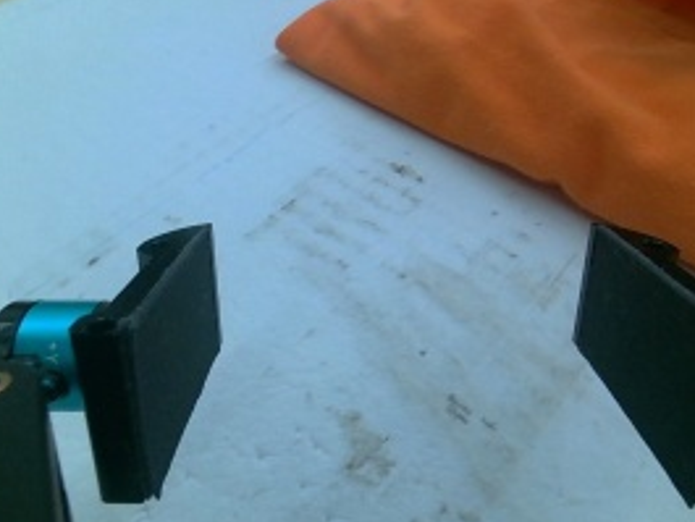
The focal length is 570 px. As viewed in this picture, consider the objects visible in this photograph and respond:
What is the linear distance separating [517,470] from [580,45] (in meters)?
0.182

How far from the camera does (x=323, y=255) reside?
0.207 m

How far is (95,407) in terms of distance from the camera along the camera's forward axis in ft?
0.244

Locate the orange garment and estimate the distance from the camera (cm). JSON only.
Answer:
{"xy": [633, 87], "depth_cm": 22.3}

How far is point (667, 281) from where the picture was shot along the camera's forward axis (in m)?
0.085

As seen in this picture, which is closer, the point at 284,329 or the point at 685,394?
the point at 685,394

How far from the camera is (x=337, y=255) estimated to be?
0.680 ft

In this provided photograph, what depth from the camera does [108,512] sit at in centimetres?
15.1

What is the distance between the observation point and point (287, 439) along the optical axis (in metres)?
0.164

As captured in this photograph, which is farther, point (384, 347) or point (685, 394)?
point (384, 347)

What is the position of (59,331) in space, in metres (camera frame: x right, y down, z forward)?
(-0.040, 0.010, 0.079)

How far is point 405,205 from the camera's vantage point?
0.734 ft

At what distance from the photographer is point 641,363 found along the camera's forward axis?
90mm

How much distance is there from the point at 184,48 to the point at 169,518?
241 millimetres

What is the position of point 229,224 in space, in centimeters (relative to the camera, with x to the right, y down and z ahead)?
(-4.5, -1.4, 21.8)

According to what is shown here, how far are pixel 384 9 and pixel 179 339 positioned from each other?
0.225 meters

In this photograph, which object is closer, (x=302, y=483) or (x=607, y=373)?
(x=607, y=373)

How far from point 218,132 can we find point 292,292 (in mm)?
98
